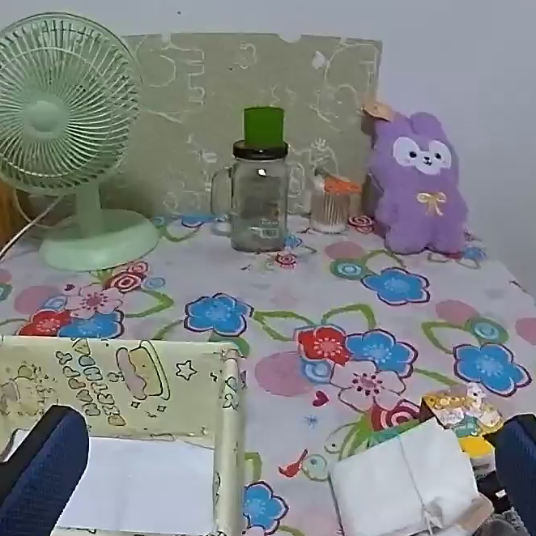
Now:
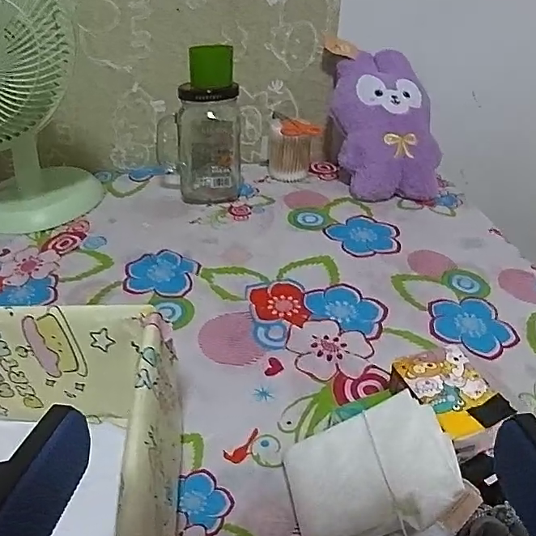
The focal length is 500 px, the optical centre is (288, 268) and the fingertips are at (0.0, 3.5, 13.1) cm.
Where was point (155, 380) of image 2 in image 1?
[238, 403]
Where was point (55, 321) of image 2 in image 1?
[146, 353]
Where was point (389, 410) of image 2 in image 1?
[419, 435]
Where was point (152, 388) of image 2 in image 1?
[236, 409]
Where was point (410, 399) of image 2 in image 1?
[436, 426]
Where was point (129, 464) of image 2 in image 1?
[222, 466]
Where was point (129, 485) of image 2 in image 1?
[222, 482]
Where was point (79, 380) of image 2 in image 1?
[162, 403]
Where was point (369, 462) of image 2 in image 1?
[402, 475]
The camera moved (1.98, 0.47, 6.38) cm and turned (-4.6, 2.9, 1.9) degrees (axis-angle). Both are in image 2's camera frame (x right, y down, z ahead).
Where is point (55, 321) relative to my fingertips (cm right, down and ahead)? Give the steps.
Match in image 1: (146, 353)
Lens distortion: too large to triangulate
Depth ≈ 25.7 cm
Right of the camera ≈ -13.0 cm
Down from the camera ≈ 3.0 cm
From the fingertips = (right, down, depth) - fingertips = (-13.0, 3.0, 25.7) - (0.0, 3.5, 13.1) = (-13.0, -0.5, 12.6) cm
Is that point where the fingertips would close? no
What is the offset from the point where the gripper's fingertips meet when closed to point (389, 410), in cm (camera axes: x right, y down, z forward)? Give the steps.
Match in image 1: (419, 435)
Lens distortion: too large to triangulate
Depth ≈ 26.6 cm
Right of the camera ≈ 5.7 cm
Down from the camera ≈ 7.9 cm
From the fingertips = (right, down, depth) - fingertips = (5.7, 7.9, 26.6) - (0.0, 3.5, 13.1) = (5.7, 4.4, 13.5) cm
Is that point where the fingertips would close? no
